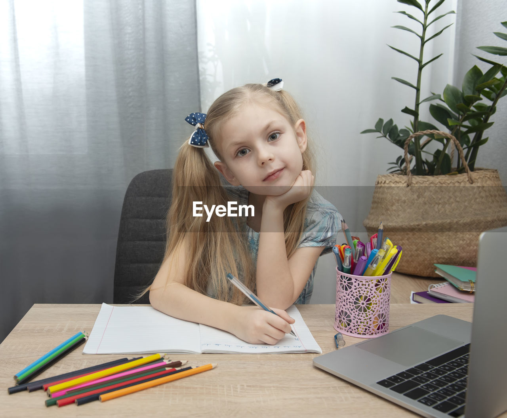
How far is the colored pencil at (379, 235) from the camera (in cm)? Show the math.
Edges: (381, 222), (378, 249)
Real size across the line of sight ≈ 4.5 cm
Apparent size = √((381 - 378)² + (249 - 222)²) = 27 px
Focal length ≈ 440 px
Distance from the camera = focal length × real size / apparent size = 440 × 4.5 / 27 = 73.3 cm
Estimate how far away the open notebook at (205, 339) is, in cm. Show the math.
Edges: (91, 329), (308, 327)
Real size across the line of sight ≈ 34.0 cm
Apparent size = √((308 - 91)² + (329 - 327)²) = 217 px
Distance from the camera = focal length × real size / apparent size = 440 × 34.0 / 217 = 68.9 cm
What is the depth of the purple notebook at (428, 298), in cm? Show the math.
Edges: (412, 301), (447, 301)
Real size across the line of sight ≈ 8.2 cm
Apparent size = 447 - 412 = 35 px
Distance from the camera = focal length × real size / apparent size = 440 × 8.2 / 35 = 103.1 cm
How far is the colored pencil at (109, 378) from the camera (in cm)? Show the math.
Edges: (49, 395), (185, 361)
Real size across the line of sight ≈ 17.5 cm
Apparent size = √((185 - 49)² + (395 - 361)²) = 140 px
Distance from the camera = focal length × real size / apparent size = 440 × 17.5 / 140 = 55.0 cm
